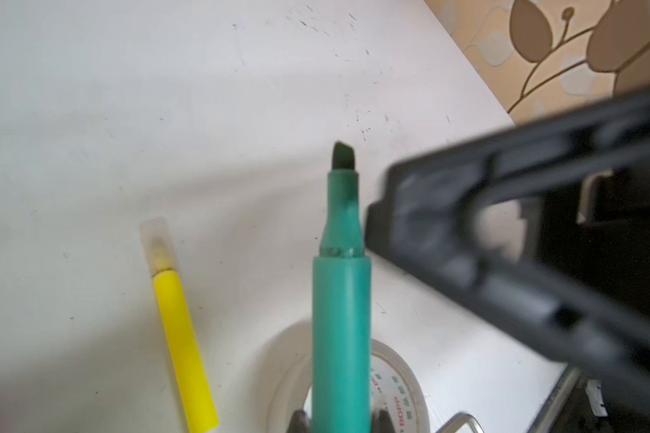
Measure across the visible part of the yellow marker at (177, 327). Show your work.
True size ≈ 13.5 cm
Opposite edges: (149, 220), (205, 431)
Size in the image = √((205 − 149)² + (431 − 220)²) = 218 px
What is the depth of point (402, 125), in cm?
39.5
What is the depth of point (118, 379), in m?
0.178
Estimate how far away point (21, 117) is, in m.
0.212
